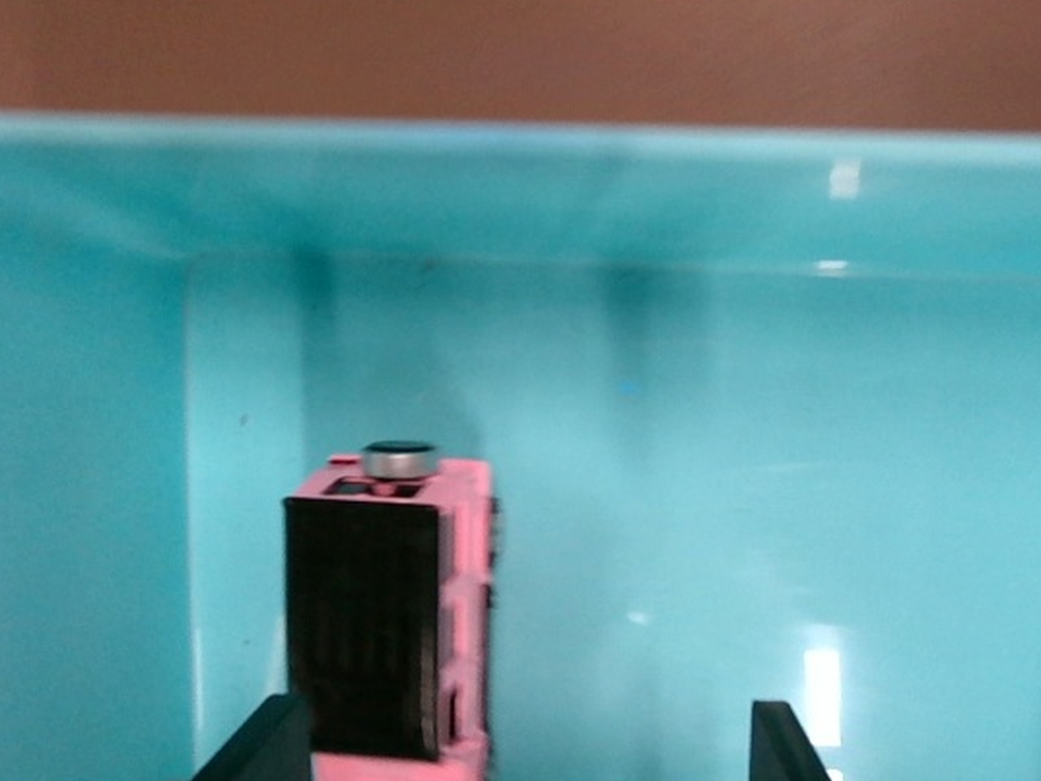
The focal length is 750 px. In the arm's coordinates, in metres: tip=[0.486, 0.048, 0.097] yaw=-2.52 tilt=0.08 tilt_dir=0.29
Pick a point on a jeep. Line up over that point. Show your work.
Jeep: pixel (391, 644)
Going straight down, the gripper lands at: (536, 713)
Gap right in the image ≈ -0.031 m
Gap up in the image ≈ 0.016 m
Image right, in the arm's axes = (cos(yaw), sin(yaw)) = (cos(-2.52), sin(-2.52)) = (-0.813, -0.582)
Image up, in the arm's axes = (-sin(yaw), cos(yaw)) = (0.582, -0.813)
Move = gap right × image right + gap up × image up = -0.031 × (-0.813, -0.582) + 0.016 × (0.582, -0.813) = (0.035, 0.005) m
Goal = tip + move = (0.486, 0.048) + (0.035, 0.005) = (0.521, 0.053) m
Distance to move = √(0.035² + 0.005²) = 0.035 m
Already lined up (within 0.02 m)? 0.035 ≥ 0.02, so no
